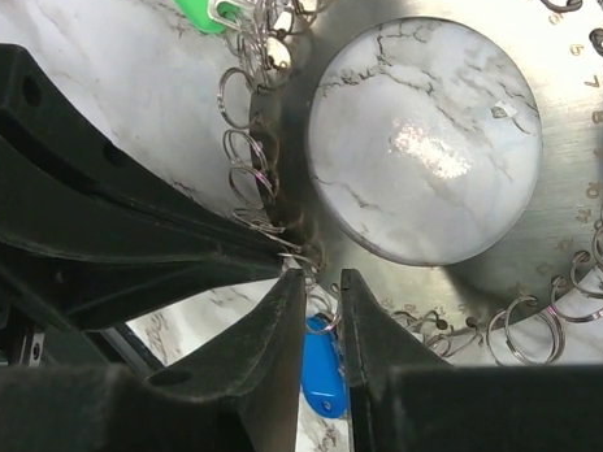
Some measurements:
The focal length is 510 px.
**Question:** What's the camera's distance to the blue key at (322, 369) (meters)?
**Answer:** 0.221 meters.

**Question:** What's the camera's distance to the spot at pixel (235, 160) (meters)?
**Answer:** 0.222 meters.

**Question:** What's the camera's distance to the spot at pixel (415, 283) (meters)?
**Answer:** 0.189 meters.

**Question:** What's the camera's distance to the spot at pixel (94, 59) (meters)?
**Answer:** 0.256 meters.

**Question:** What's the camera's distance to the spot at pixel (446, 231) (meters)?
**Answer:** 0.179 meters.

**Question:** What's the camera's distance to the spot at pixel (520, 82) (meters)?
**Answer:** 0.153 meters.

